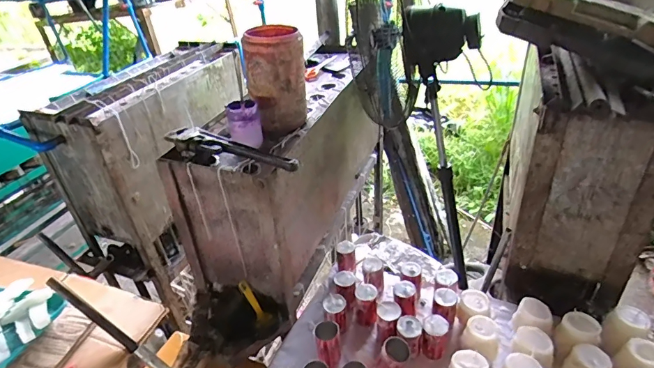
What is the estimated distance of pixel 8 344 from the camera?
69.7 cm

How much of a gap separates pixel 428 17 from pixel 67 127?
1.02 meters

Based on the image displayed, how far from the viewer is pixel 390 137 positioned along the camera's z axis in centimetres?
161.4

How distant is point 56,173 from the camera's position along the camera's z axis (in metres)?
1.28

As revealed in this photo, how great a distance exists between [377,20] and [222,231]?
71.6 centimetres

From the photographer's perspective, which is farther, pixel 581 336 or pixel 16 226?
pixel 16 226

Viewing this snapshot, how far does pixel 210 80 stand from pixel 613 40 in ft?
3.97

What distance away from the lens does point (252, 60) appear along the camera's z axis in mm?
840

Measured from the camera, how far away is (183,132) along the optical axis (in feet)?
2.84

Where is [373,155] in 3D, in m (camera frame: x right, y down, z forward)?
(0.171, -0.107, 1.494)

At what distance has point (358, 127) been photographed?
1.23 metres

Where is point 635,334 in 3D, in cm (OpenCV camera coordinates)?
(60.1, 29.3, 79.0)

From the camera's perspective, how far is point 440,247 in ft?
6.43

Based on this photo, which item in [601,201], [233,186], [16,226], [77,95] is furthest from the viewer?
[16,226]

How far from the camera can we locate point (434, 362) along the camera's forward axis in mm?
874

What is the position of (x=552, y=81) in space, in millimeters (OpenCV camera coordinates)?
(539, -244, 969)

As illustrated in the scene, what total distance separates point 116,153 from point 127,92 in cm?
19.9

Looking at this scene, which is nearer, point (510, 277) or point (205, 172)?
point (205, 172)

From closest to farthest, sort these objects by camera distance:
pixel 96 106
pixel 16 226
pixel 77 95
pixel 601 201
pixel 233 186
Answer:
1. pixel 233 186
2. pixel 601 201
3. pixel 96 106
4. pixel 77 95
5. pixel 16 226

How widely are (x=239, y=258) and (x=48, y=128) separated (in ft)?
2.36

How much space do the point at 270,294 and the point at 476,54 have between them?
81.6 cm

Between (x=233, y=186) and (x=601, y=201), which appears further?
(x=601, y=201)

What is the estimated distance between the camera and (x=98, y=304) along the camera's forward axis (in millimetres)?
834
